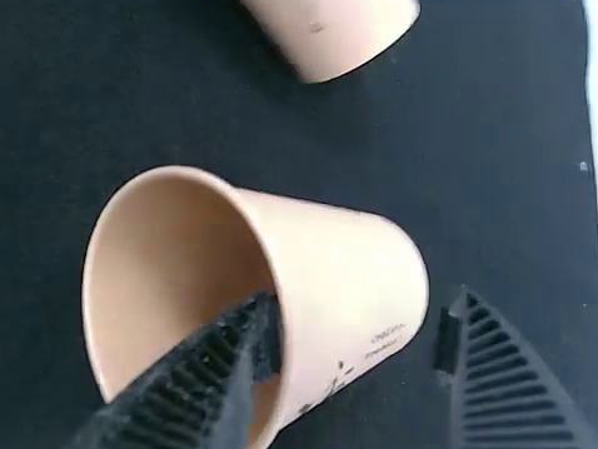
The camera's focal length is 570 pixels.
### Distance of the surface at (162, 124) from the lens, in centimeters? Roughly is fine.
Around 19 centimeters.

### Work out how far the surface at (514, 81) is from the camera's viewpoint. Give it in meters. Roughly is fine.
Estimated at 0.39 meters.

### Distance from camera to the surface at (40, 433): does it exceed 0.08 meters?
Yes.

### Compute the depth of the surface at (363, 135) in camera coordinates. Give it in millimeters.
That's 263 millimeters.

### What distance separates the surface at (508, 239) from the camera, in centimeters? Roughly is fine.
I'd estimate 34 centimeters.

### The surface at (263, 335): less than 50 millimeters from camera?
No.

